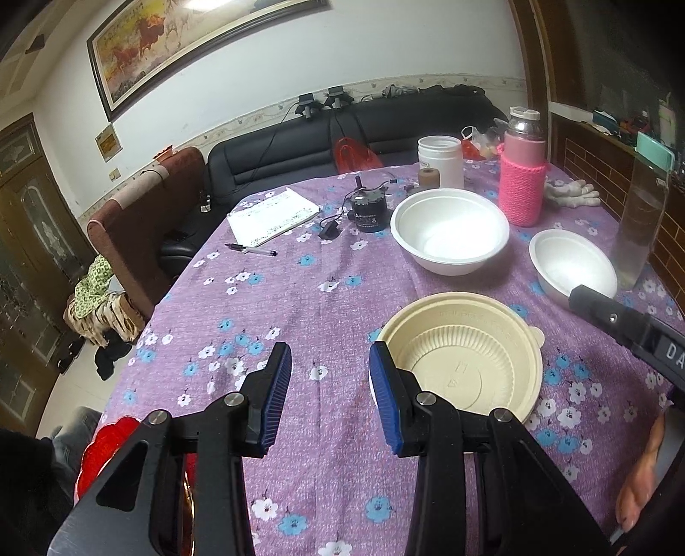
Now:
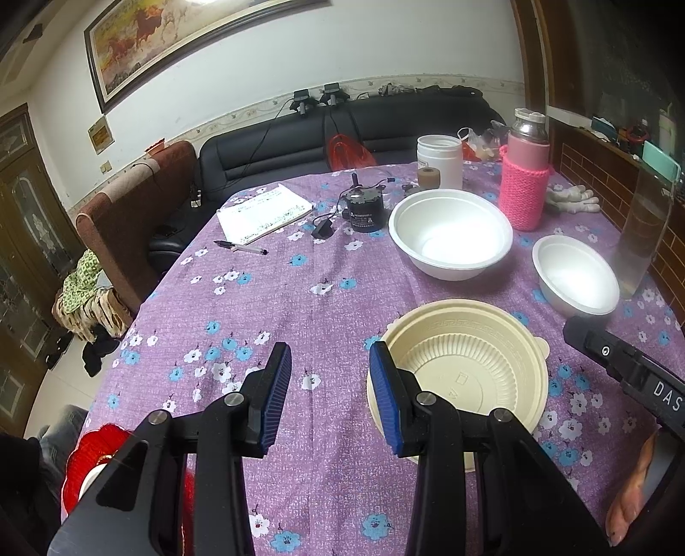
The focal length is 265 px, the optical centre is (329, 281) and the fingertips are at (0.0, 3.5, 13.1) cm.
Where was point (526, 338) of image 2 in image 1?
[523, 329]
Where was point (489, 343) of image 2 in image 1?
[488, 333]
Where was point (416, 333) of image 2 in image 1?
[417, 325]
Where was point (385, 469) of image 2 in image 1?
[388, 453]
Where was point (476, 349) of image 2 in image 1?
[475, 340]
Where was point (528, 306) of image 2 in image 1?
[526, 299]
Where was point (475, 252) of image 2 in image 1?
[473, 248]
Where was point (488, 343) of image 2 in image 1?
[486, 334]
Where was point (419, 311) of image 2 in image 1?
[419, 303]
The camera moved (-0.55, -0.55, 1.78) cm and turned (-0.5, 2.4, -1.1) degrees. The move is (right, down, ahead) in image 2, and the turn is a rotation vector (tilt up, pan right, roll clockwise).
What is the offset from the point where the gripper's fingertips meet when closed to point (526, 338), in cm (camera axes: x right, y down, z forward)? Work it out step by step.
Same point in image 1: (523, 329)
Lens distortion: too large to triangulate
Depth by eye: about 16.7 cm
Right of the camera: about 16.1 cm
Down from the camera: about 4.7 cm
From the fingertips = (right, down, depth) - fingertips = (16.1, 4.7, 16.7) - (0.0, 3.5, 13.1) = (16.1, 1.2, 3.6) cm
Between the fingers? no
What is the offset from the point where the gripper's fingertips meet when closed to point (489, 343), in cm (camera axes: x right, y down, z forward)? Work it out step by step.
Same point in image 1: (488, 333)
Lens distortion: too large to triangulate
Depth by eye: about 20.1 cm
Right of the camera: about 14.4 cm
Down from the camera: about 5.6 cm
From the fingertips = (right, down, depth) - fingertips = (14.4, 5.6, 20.1) - (0.0, 3.5, 13.1) = (14.4, 2.1, 7.0) cm
Between the fingers? no
